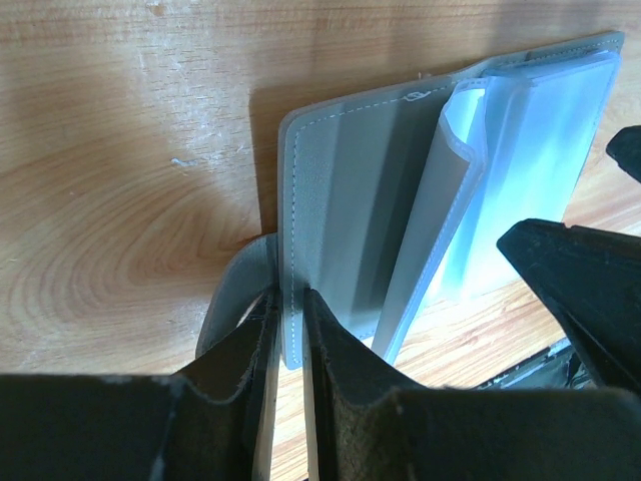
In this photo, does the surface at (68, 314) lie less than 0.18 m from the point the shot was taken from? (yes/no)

Yes.

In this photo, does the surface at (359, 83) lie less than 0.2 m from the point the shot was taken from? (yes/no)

Yes.

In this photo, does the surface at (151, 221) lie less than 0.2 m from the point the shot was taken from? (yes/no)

Yes.

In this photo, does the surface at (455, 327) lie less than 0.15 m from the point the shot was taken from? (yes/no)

No.

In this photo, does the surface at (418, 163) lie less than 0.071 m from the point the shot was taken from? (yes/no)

No.

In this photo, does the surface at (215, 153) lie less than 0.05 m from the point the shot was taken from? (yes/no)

No.

